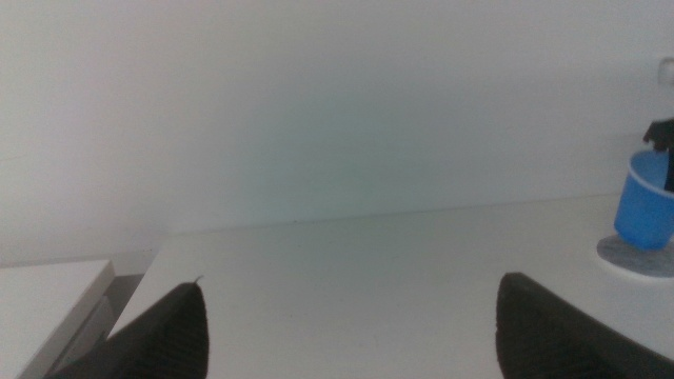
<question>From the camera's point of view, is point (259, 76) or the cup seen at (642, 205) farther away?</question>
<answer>Point (259, 76).</answer>
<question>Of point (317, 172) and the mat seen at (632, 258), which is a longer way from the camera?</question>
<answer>Point (317, 172).</answer>
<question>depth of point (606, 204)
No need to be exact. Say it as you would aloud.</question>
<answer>Sixty-three centimetres.</answer>
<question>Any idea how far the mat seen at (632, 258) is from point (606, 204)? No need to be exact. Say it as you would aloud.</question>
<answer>Fourteen centimetres.</answer>
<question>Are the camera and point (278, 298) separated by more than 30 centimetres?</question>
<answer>Yes.</answer>
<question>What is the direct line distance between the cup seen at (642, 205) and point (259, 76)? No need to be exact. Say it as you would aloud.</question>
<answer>Forty-four centimetres.</answer>
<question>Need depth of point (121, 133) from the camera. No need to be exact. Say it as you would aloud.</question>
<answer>Sixty centimetres.</answer>
